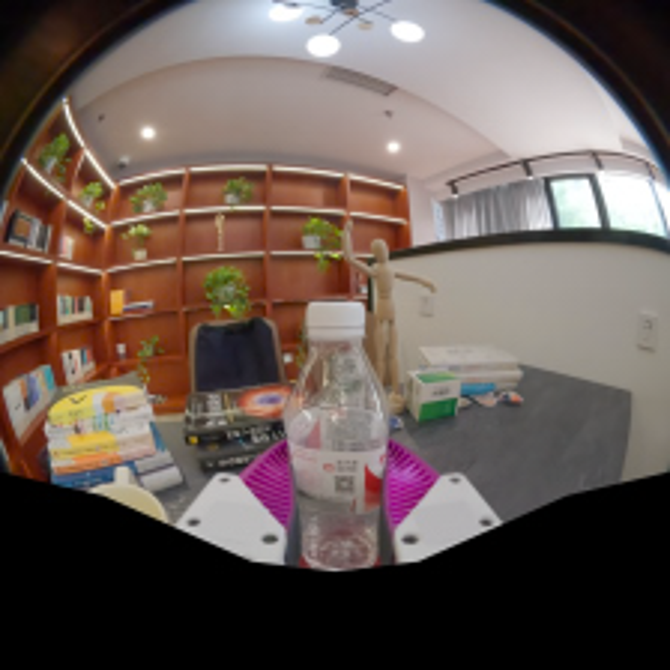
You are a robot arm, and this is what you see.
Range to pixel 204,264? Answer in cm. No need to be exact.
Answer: 207 cm, roughly.
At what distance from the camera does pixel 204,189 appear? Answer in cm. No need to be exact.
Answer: Depth: 194 cm.
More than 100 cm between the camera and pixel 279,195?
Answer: yes
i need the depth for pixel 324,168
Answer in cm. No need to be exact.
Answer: About 220 cm.
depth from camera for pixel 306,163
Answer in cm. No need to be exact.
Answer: Depth: 224 cm.
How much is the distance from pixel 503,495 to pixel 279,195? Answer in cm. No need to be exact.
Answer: It's about 265 cm.
